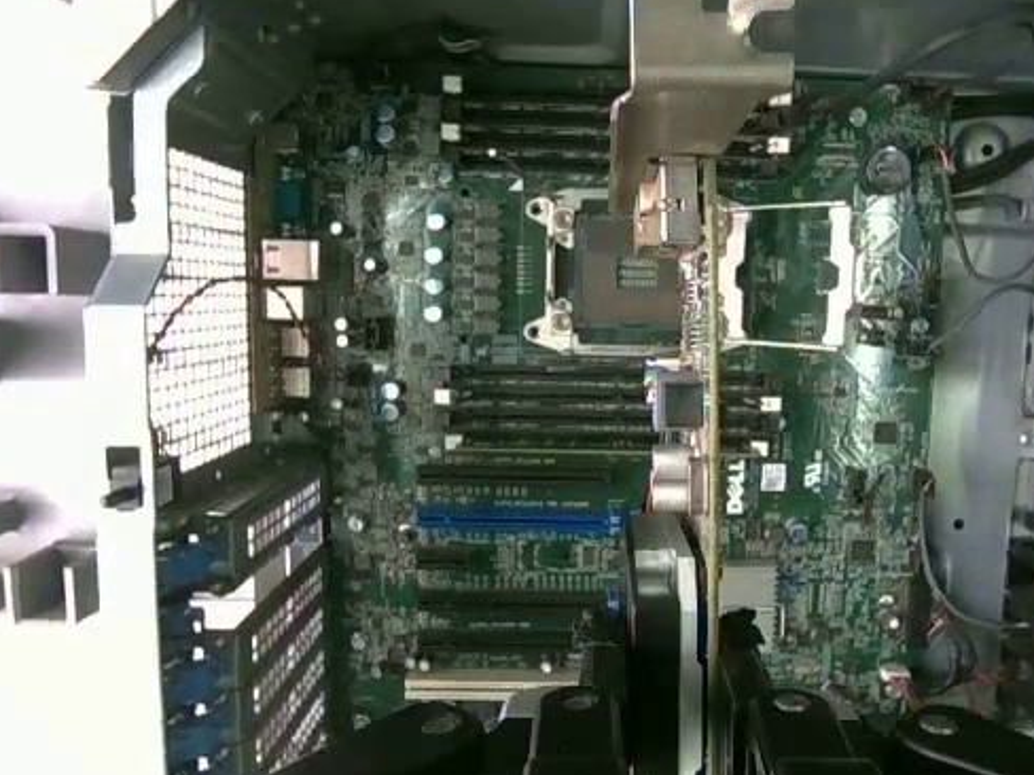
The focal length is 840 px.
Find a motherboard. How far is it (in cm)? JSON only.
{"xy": [494, 322], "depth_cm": 38.0}
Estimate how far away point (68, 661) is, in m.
0.416
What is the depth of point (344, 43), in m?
0.343
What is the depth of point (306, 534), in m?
0.361
